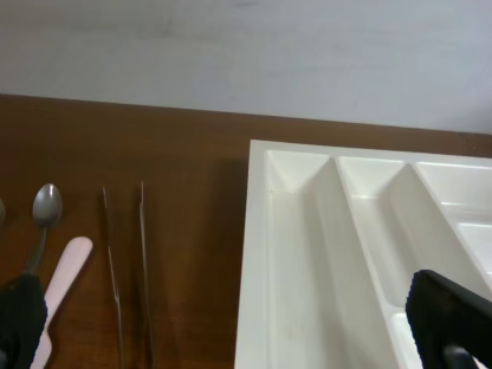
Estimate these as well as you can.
Cropping away the half of the image with the white plastic spoon at (77, 251), which half would be kept, left or right? Format: JSON
Answer:
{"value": "right"}
Which side edge, left or right, would the metal spoon at (47, 201) leave the frame through if it took the shortest horizontal path out? Format: JSON
Answer:
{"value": "left"}
